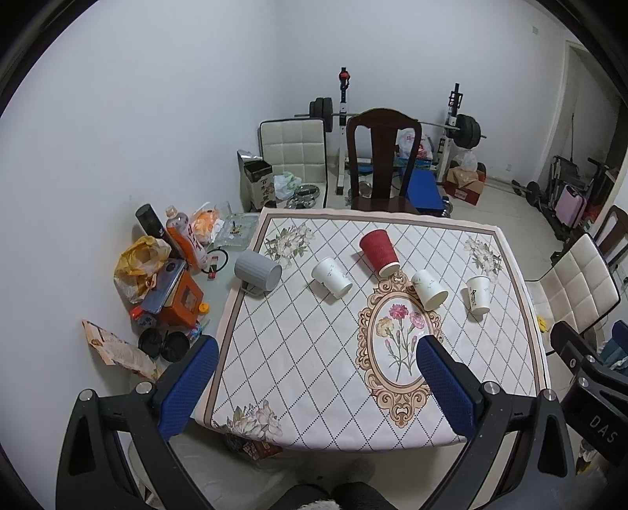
For this image, determine the depth of the dark wooden chair at x=382, y=157. Answer in centimetres. Digits only.
122.8
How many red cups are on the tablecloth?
Just one
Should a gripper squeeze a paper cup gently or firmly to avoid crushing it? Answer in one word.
Gently
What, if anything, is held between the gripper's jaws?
Nothing
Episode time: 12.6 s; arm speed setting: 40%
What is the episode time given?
The episode time is 12.6 s.
